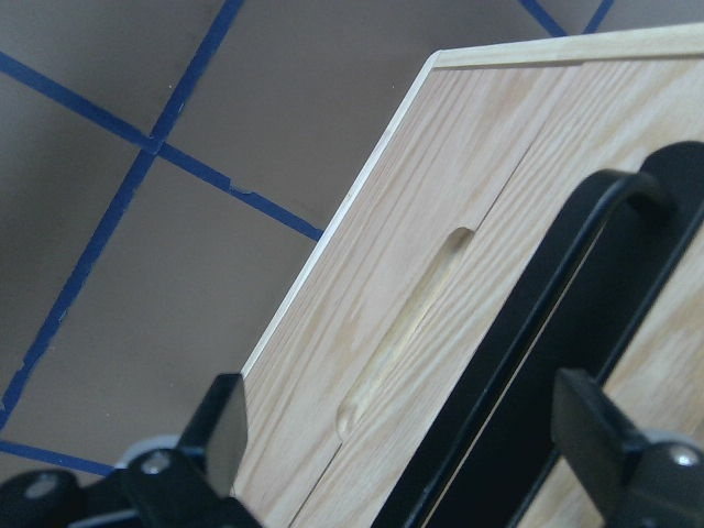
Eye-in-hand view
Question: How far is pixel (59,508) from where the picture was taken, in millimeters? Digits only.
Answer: 89

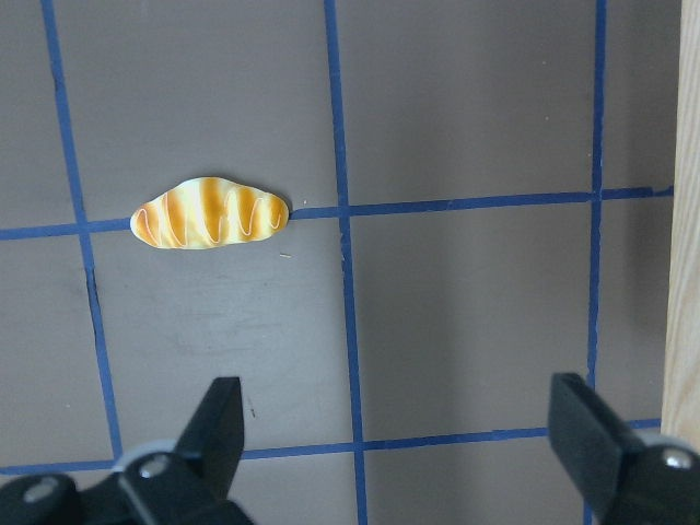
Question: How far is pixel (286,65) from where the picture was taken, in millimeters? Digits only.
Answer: 451

